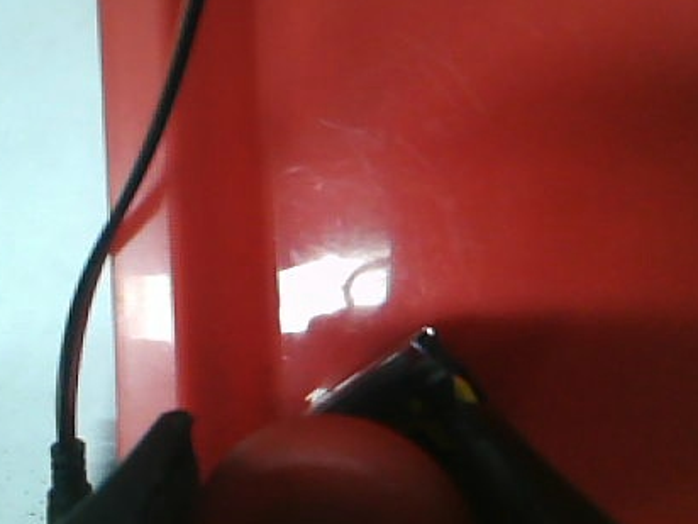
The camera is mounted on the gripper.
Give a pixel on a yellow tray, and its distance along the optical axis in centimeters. I can't spot any yellow tray.
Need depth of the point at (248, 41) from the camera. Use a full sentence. The camera depth at the point at (248, 41) is 17.5 centimetres.
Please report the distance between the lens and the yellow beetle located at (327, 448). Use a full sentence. This photo doesn't show any yellow beetle.
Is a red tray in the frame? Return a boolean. true
